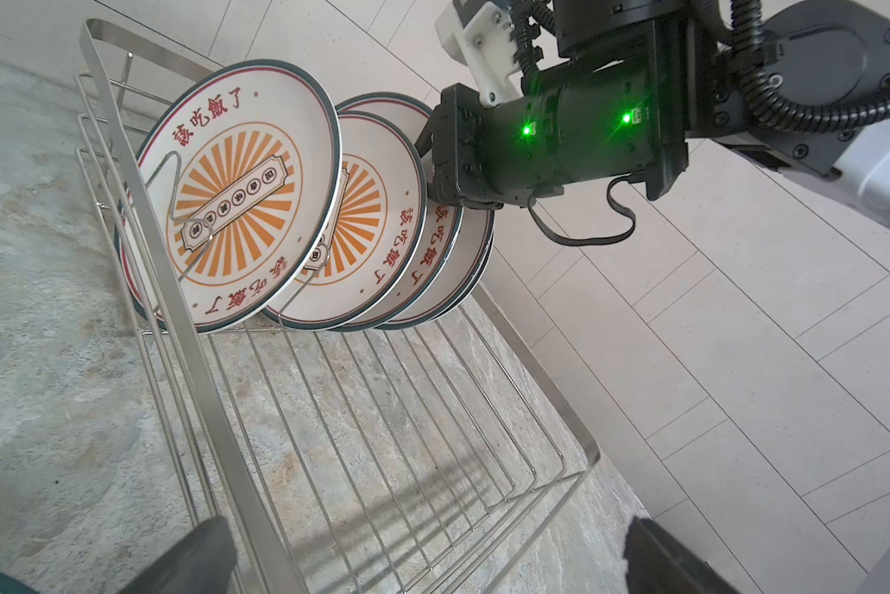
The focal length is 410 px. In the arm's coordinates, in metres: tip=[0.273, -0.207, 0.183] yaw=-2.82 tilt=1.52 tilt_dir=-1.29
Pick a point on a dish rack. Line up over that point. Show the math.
Dish rack: pixel (387, 459)
Where the gripper would land: below the image
Gap right in the image: about 0.094 m
Gap up in the image: about 0.187 m
Image right, in the arm's axes = (cos(yaw), sin(yaw)) = (cos(-2.82), sin(-2.82)) = (-0.949, -0.316)
Image up, in the arm's axes = (-sin(yaw), cos(yaw)) = (0.316, -0.949)
Move = gap right * image right + gap up * image up = 0.094 * (-0.949, -0.316) + 0.187 * (0.316, -0.949) = (-0.030, -0.207) m
New position = tip + move = (0.273, -0.207) + (-0.030, -0.207) = (0.243, -0.414) m
Distance to move = sqrt((-0.030)^2 + (-0.207)^2) = 0.209 m
Lined up before moving (within 0.02 m)? 0.209 >= 0.02, so no
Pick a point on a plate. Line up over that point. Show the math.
Plate: pixel (238, 159)
Where the gripper would land: below the image
Gap right in the image: about -0.116 m
Gap up in the image: about 0.243 m
Image right, in the arm's axes = (cos(yaw), sin(yaw)) = (cos(-2.82), sin(-2.82)) = (-0.949, -0.316)
Image up, in the arm's axes = (-sin(yaw), cos(yaw)) = (0.316, -0.949)
Move = gap right * image right + gap up * image up = -0.116 * (-0.949, -0.316) + 0.243 * (0.316, -0.949) = (0.187, -0.194) m
New position = tip + move = (0.273, -0.207) + (0.187, -0.194) = (0.460, -0.401) m
Distance to move = sqrt(0.187^2 + (-0.194)^2) = 0.269 m
Lined up before moving (within 0.02 m)? 0.269 >= 0.02, so no
